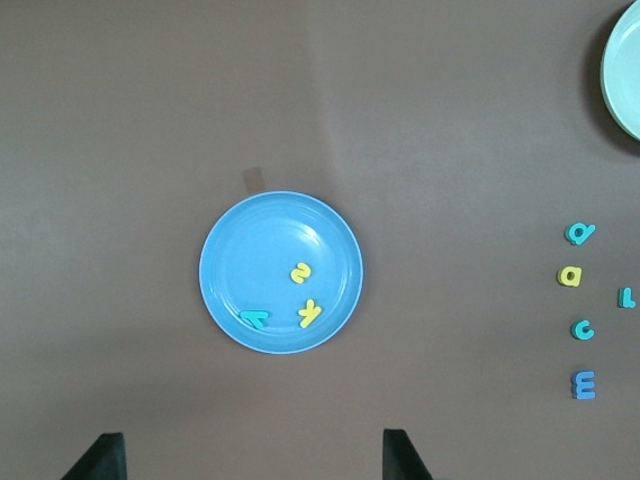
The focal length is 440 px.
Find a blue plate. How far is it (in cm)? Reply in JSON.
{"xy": [280, 272], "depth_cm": 54.4}
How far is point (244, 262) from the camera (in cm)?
54.2
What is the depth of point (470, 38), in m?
0.528
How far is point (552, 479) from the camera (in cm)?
57.5
